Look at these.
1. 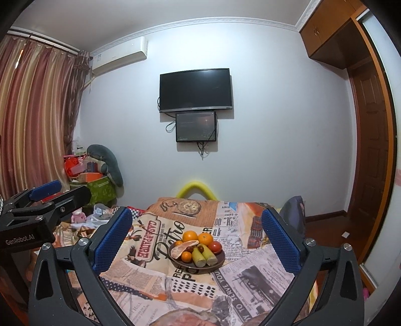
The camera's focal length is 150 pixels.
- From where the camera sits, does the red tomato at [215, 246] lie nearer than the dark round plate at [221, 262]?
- No
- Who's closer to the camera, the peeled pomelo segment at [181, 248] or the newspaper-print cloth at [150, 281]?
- The newspaper-print cloth
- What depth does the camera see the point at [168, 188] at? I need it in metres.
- 1.65m
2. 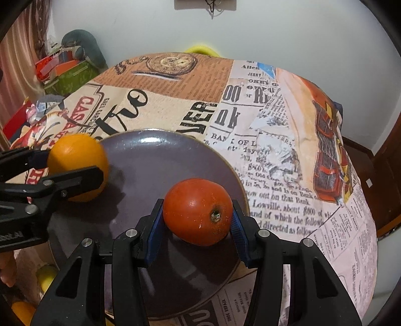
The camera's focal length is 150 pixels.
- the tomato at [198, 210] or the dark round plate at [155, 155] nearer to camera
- The tomato
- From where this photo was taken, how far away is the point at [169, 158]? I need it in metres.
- 0.17m
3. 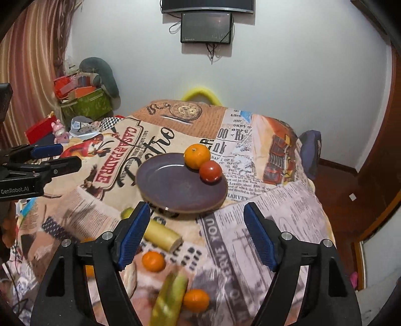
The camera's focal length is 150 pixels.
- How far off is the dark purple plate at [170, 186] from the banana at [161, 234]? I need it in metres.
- 0.12m
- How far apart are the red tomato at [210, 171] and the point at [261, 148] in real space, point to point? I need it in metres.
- 0.19m
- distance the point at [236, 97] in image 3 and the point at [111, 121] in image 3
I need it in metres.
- 1.00m
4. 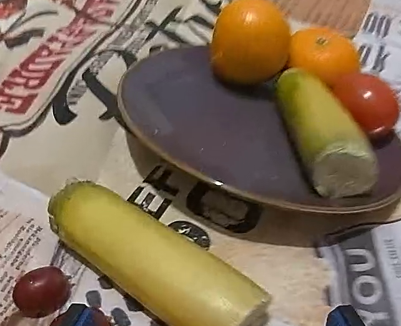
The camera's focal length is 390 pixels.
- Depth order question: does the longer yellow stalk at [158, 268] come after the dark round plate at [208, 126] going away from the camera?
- No
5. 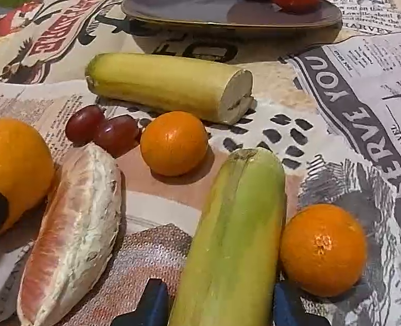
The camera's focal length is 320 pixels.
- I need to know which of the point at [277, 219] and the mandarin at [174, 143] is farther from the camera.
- The mandarin at [174, 143]
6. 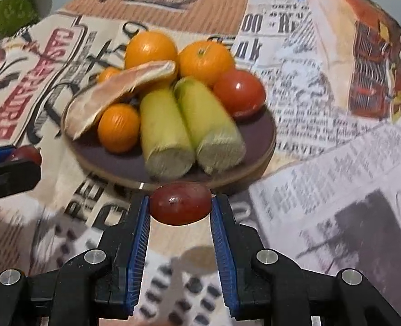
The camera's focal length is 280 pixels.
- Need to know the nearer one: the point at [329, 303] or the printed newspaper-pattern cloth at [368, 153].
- The point at [329, 303]
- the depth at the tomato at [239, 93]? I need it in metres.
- 0.25m
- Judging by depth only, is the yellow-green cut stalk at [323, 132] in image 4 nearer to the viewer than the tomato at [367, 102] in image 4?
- Yes
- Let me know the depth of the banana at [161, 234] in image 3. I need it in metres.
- 0.22m
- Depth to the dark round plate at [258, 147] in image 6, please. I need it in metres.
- 0.22m
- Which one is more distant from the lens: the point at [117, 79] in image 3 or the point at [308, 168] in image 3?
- The point at [117, 79] in image 3
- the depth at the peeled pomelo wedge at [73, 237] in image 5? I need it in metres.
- 0.12m
